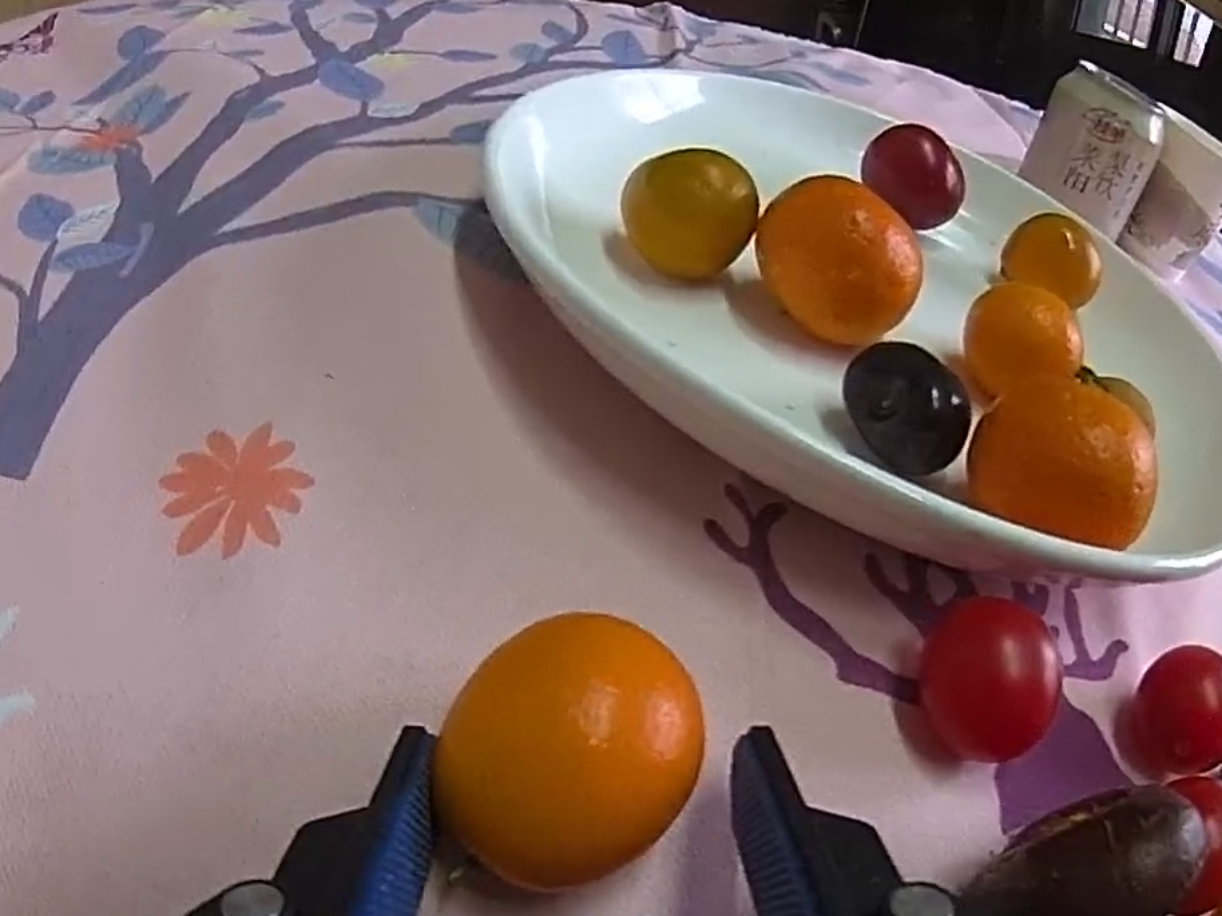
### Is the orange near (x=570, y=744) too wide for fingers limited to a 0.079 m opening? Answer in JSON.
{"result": false}

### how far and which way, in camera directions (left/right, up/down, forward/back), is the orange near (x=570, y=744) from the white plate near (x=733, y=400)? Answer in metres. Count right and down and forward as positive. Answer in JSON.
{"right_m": -0.028, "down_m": 0.051, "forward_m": -0.035}

